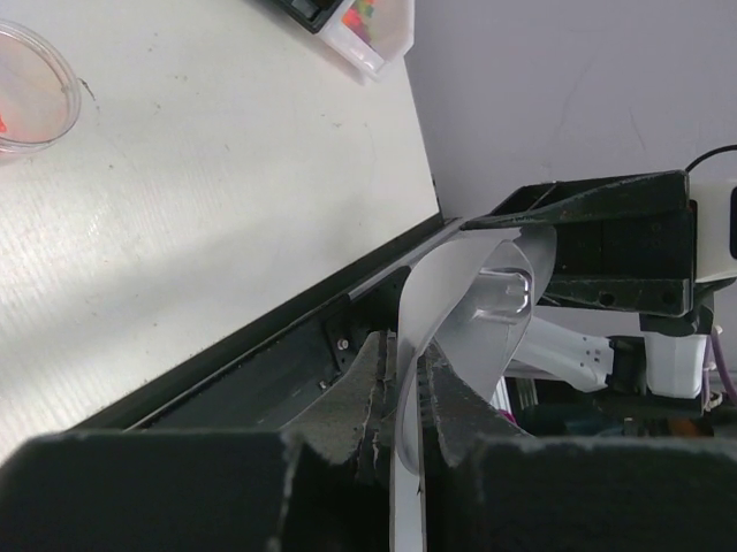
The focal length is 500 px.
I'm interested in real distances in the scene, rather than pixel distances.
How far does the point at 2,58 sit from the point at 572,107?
685 mm

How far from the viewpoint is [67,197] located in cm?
38.6

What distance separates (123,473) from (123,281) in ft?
1.388

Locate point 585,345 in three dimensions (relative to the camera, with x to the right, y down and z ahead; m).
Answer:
(0.258, 0.083, 0.571)

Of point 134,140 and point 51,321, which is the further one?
point 134,140

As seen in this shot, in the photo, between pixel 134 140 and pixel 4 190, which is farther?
pixel 134 140

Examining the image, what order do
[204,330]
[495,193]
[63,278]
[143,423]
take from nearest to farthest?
[63,278], [143,423], [204,330], [495,193]

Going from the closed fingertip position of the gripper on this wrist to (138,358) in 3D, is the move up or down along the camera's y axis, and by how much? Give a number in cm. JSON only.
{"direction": "down", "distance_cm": 4.7}

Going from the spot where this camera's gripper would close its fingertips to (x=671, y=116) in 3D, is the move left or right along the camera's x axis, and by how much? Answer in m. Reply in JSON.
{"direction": "right", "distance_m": 0.409}

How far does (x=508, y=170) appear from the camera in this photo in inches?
32.07

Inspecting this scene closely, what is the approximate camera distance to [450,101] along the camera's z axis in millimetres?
820

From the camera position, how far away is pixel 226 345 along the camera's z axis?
49.0 cm

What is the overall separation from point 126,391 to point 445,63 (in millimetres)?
664

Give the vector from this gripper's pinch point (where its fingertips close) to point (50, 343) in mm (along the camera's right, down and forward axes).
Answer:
(-237, 28, 223)

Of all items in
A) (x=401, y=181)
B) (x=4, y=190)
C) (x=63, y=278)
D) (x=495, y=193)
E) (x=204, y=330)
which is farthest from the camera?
(x=495, y=193)

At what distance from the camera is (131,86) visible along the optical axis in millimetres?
429

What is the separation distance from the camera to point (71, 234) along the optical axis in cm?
38.8

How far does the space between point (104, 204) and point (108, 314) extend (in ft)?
0.282

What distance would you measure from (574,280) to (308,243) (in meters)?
0.357

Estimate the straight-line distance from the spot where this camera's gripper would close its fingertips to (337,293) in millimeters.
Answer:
475

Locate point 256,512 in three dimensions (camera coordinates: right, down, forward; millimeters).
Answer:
(-7, 14, 30)

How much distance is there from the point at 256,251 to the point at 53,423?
22.8 centimetres

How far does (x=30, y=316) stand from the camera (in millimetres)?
364

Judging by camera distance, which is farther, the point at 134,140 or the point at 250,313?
the point at 250,313

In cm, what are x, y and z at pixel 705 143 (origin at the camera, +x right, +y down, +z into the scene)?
(46.4, -18.4, 64.4)

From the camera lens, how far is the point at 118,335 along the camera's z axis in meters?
0.409

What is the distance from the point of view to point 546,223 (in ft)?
0.906
